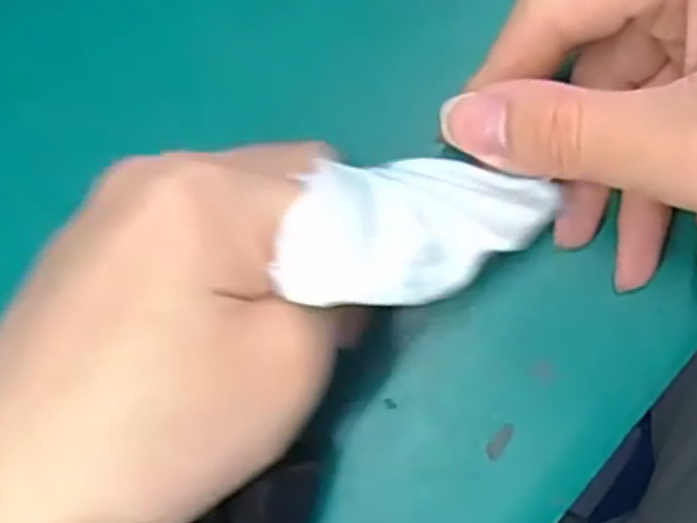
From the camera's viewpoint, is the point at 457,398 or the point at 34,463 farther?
the point at 457,398

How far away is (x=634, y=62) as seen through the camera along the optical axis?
22.4 cm

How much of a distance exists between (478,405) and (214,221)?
10.2 cm

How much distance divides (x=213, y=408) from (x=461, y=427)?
91 mm

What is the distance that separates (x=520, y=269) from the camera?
250mm

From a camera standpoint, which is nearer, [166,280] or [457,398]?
[166,280]

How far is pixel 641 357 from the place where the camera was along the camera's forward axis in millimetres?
245

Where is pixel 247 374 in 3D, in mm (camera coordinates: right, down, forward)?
(-21, 24, 189)

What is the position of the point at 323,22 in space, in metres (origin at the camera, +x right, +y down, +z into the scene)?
(-0.006, -0.071, 0.278)

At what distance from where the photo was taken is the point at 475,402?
251 mm

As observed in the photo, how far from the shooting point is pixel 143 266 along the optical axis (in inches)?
7.49

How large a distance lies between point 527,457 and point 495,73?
108 mm

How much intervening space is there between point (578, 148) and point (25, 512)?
0.14m

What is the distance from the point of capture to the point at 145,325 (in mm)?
188

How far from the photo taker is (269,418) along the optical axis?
19.4 cm

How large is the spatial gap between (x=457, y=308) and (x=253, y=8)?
0.11 meters

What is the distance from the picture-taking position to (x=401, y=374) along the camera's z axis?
0.847 feet

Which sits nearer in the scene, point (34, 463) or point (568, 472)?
point (34, 463)

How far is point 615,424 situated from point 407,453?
0.06m

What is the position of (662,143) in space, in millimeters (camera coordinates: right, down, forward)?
(66, -25, 180)

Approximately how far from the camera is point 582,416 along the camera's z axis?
0.25m
